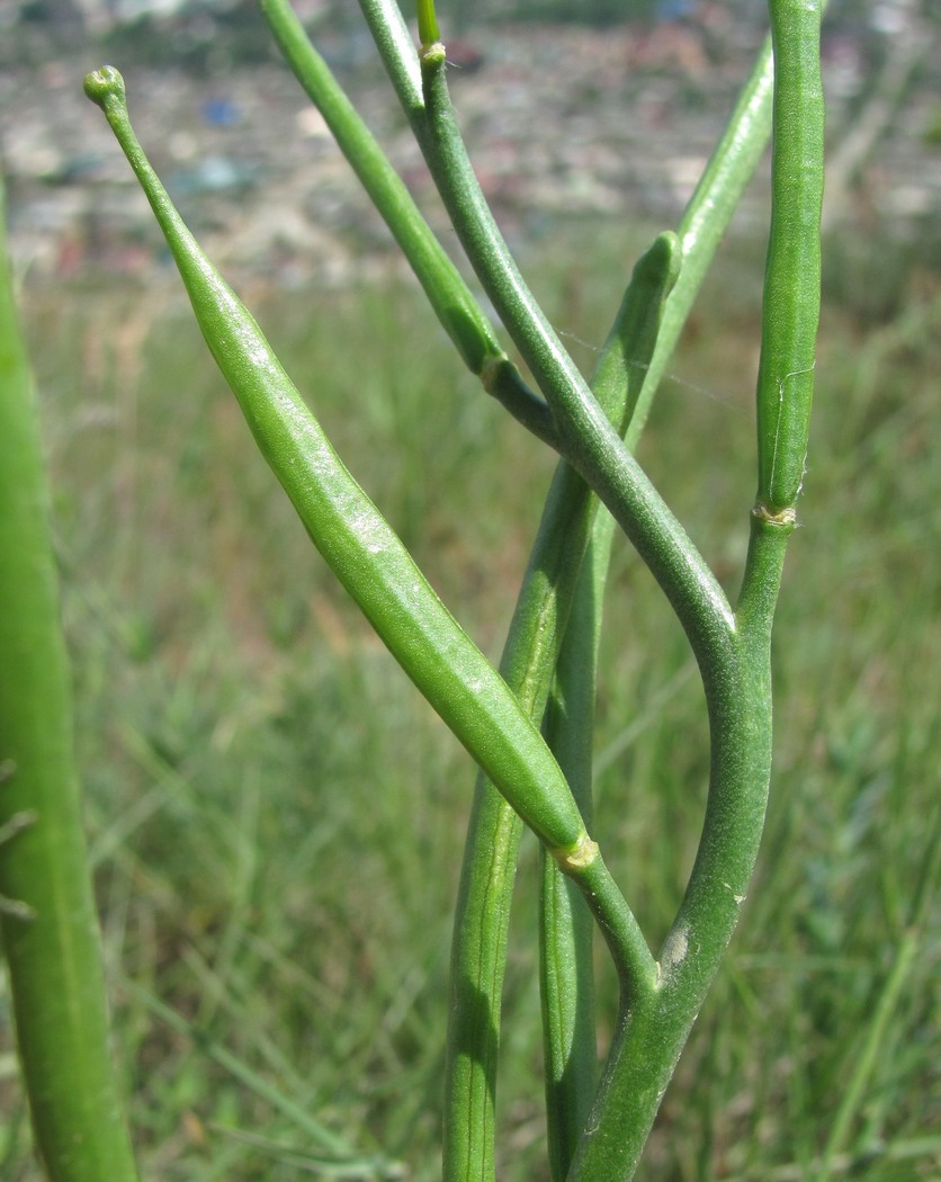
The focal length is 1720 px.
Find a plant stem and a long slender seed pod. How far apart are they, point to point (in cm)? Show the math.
Plant stem: pixel (572, 391), depth ≈ 7.9 cm
Long slender seed pod: pixel (357, 534), depth ≈ 7.5 cm
Difference across the image ≈ 1.2 cm
Depth difference = 7.9 - 7.5 = 0.4 cm
Distance = √(difference across the image² + depth difference²) = √(1.2² + 0.4²) = 1.3 cm
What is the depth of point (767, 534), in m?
0.080
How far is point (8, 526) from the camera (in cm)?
6.5
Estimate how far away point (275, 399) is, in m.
0.074
